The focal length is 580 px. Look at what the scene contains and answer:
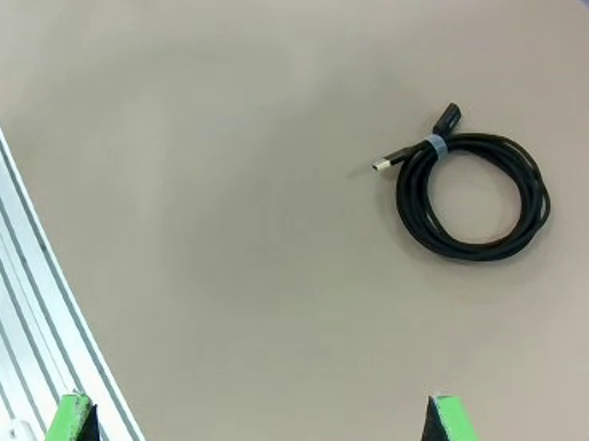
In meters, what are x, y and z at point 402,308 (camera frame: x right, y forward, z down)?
(0.085, 0.448, 0.068)

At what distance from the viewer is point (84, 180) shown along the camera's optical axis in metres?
0.507

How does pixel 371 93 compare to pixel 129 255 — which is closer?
pixel 129 255

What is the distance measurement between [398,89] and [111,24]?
30.7 centimetres

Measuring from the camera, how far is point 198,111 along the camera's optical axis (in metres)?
0.526

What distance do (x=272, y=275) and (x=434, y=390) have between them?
157 mm

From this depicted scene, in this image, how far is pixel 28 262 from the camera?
641mm

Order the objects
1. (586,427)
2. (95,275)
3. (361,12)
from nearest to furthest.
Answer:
(586,427), (95,275), (361,12)

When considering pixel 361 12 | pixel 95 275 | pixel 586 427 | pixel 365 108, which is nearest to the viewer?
pixel 586 427

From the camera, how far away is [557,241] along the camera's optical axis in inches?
18.15

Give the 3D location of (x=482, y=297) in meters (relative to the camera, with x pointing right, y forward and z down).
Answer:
(0.151, 0.448, 0.060)

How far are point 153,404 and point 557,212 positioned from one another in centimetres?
37.4

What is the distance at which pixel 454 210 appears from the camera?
476mm

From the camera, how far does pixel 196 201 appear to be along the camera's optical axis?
1.616 feet

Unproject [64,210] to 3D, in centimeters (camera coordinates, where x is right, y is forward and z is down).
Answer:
(-20.6, 49.7, -1.0)

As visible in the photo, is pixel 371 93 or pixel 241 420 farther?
pixel 371 93

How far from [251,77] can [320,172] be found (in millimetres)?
119

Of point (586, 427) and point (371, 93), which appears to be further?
point (371, 93)

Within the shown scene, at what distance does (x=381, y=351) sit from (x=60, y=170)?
0.331 m

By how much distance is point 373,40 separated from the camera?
545 millimetres

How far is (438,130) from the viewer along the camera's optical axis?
491mm

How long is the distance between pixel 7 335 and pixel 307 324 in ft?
1.254

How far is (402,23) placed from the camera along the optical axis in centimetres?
55.3
